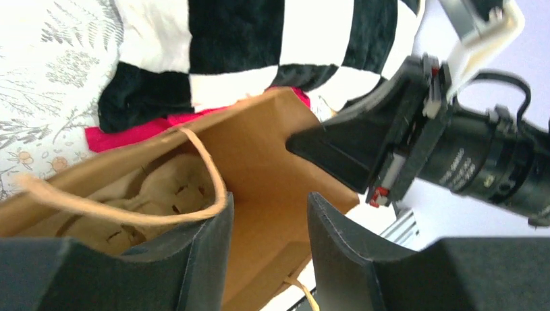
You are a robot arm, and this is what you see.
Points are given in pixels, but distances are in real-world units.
Between pixel 437,75 and pixel 419,42, the distance is 654 mm.
In camera coordinates, pixel 419,42 has a depth of 735 mm.
Pixel 434,198 has a depth from the camera of 823 mm.
Taking depth into account, pixel 378,171 and pixel 487,122 are 74 mm apart.
Measured in 3D, the distance from pixel 177,266 to pixel 434,198 is 902 mm.
The camera is separated from pixel 378,171 by 216 mm.
Relative to the camera, pixel 437,75 sits at a depth of 186 mm.
